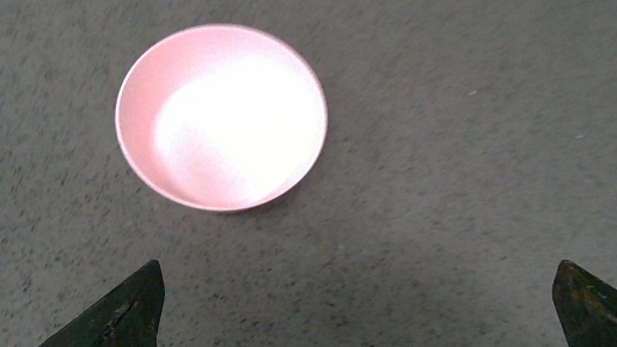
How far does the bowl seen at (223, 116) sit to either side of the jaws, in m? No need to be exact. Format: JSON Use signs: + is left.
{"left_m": 0.07}

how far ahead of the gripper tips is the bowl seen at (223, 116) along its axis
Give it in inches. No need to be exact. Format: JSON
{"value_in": 9}

